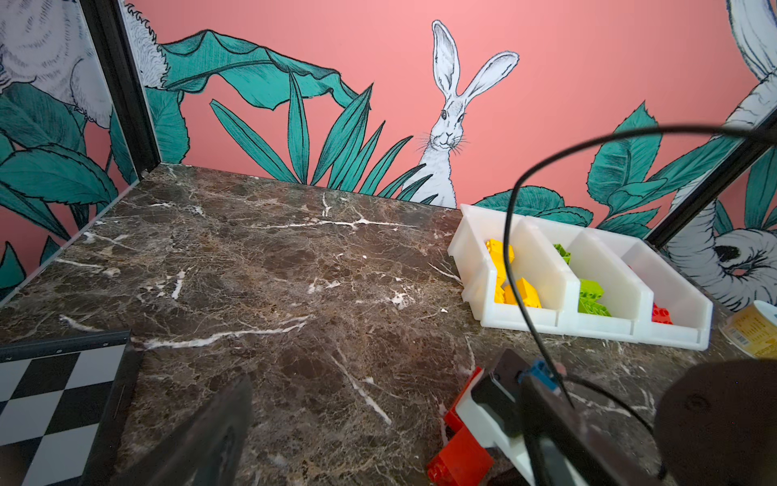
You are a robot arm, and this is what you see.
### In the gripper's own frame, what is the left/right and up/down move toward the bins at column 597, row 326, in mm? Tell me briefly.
Shift 292 mm to the right and 181 mm down.

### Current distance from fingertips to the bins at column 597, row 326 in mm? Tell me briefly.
Close to 404 mm.

